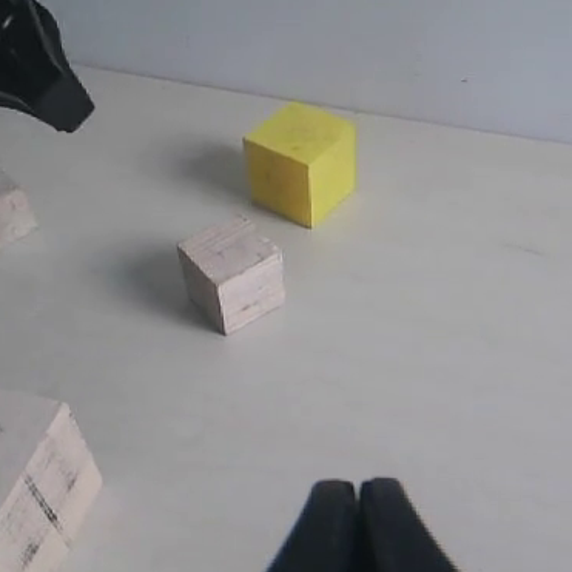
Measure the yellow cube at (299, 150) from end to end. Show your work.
Physical size ≈ 9.0 cm
Endpoints: (299, 104), (299, 222)
Size in pixels = 222 − 104 = 118 px
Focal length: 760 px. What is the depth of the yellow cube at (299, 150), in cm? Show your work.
Depth = focal length × physical size ÷ size in pixels = 760 × 9.0 ÷ 118 = 58.0 cm
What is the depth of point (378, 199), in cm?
60.1
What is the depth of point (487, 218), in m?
0.584
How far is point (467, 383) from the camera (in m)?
0.480
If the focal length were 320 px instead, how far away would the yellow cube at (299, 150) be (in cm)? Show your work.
Depth = focal length × physical size ÷ size in pixels = 320 × 9.0 ÷ 118 = 24.4 cm
